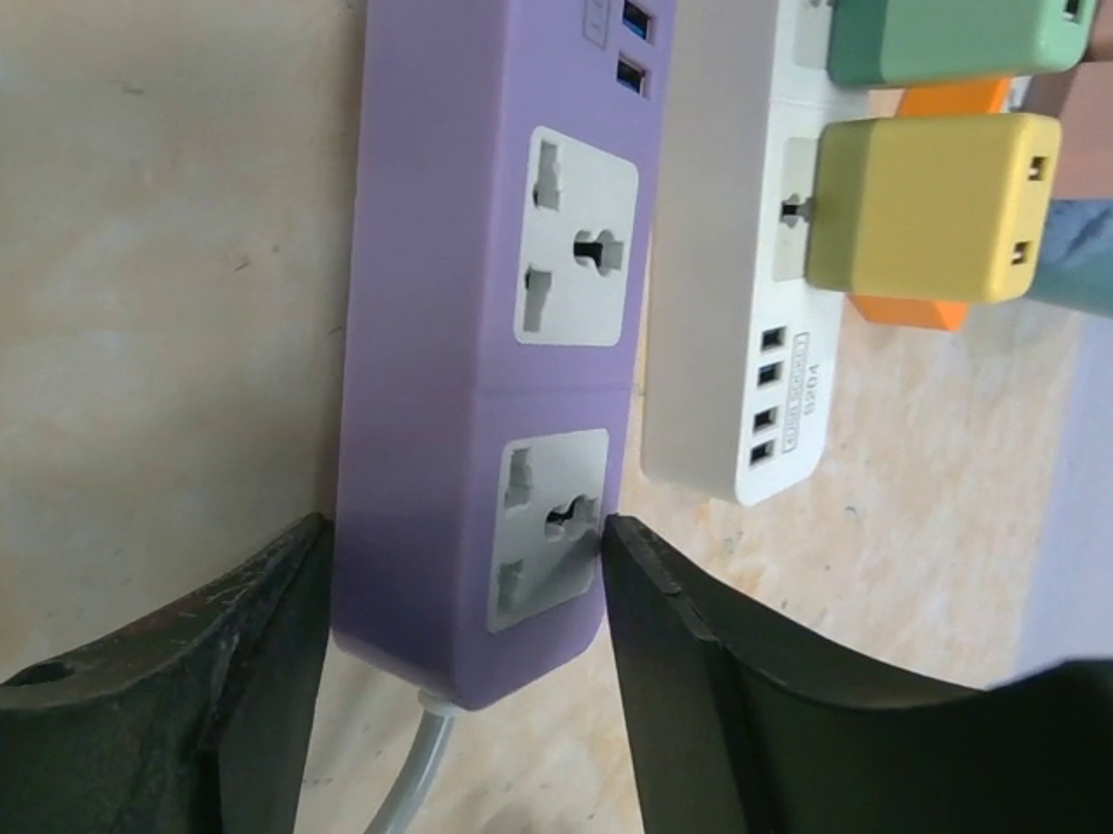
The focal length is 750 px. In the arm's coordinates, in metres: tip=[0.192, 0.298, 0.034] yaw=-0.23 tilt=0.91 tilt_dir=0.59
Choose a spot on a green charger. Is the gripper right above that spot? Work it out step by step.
Green charger: pixel (906, 42)
Spot straight below the gripper: (474, 525)
Error right in the image ≈ 0.097 m
Error up in the image ≈ 0.098 m
Image right, in the arm's axes = (cos(yaw), sin(yaw)) = (cos(-0.23), sin(-0.23)) = (0.974, -0.228)
Image up, in the arm's axes = (-sin(yaw), cos(yaw)) = (0.228, 0.974)
Move = error right × image right + error up × image up = 0.097 × (0.974, -0.228) + 0.098 × (0.228, 0.974) = (0.117, 0.073) m
New position = tip + move = (0.192, 0.298) + (0.117, 0.073) = (0.309, 0.371) m
Distance to move = √(0.117² + 0.073²) = 0.138 m
Lined up (within 0.02 m)? 0.138 ≥ 0.02, so no
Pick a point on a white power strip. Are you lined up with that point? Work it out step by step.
White power strip: pixel (741, 322)
Spot straight below the gripper: (474, 525)
Error right in the image ≈ 0.079 m
Error up in the image ≈ 0.035 m
Image right, in the arm's axes = (cos(yaw), sin(yaw)) = (cos(-0.23), sin(-0.23)) = (0.974, -0.228)
Image up, in the arm's axes = (-sin(yaw), cos(yaw)) = (0.228, 0.974)
Move = error right × image right + error up × image up = 0.079 × (0.974, -0.228) + 0.035 × (0.228, 0.974) = (0.085, 0.016) m
New position = tip + move = (0.192, 0.298) + (0.085, 0.016) = (0.277, 0.314) m
Distance to move = √(0.085² + 0.016²) = 0.086 m
Lined up (within 0.02 m)? 0.086 ≥ 0.02, so no
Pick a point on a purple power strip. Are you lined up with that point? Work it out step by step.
Purple power strip: pixel (491, 70)
Spot straight below the gripper: (474, 525)
Error right in the image ≈ -0.016 m (measured in the arm's xy plane; from this camera angle, the point appears right of the landing spot)
Error up in the image ≈ 0.078 m
Image right, in the arm's axes = (cos(yaw), sin(yaw)) = (cos(-0.23), sin(-0.23)) = (0.974, -0.228)
Image up, in the arm's axes = (-sin(yaw), cos(yaw)) = (0.228, 0.974)
Move = error right × image right + error up × image up = -0.016 × (0.974, -0.228) + 0.078 × (0.228, 0.974) = (0.002, 0.080) m
New position = tip + move = (0.192, 0.298) + (0.002, 0.080) = (0.194, 0.378) m
Distance to move = √(0.002² + 0.080²) = 0.080 m
Lined up (within 0.02 m)? 0.080 ≥ 0.02, so no
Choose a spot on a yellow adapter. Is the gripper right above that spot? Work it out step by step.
Yellow adapter: pixel (931, 191)
Spot straight below the gripper: (474, 525)
Error right in the image ≈ 0.099 m
Error up in the image ≈ 0.065 m
Image right, in the arm's axes = (cos(yaw), sin(yaw)) = (cos(-0.23), sin(-0.23)) = (0.974, -0.228)
Image up, in the arm's axes = (-sin(yaw), cos(yaw)) = (0.228, 0.974)
Move = error right × image right + error up × image up = 0.099 × (0.974, -0.228) + 0.065 × (0.228, 0.974) = (0.111, 0.041) m
New position = tip + move = (0.192, 0.298) + (0.111, 0.041) = (0.303, 0.339) m
Distance to move = √(0.111² + 0.041²) = 0.118 m
Lined up (within 0.02 m)? 0.118 ≥ 0.02, so no
